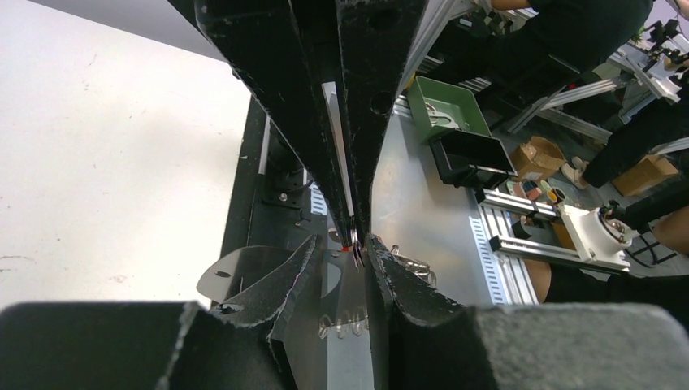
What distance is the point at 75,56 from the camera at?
60.2 cm
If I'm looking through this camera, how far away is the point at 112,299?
42.5 cm
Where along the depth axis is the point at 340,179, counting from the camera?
14.0 cm
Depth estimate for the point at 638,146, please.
247.3 cm
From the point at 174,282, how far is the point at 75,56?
45.2 cm
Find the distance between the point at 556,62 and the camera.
153.2 cm
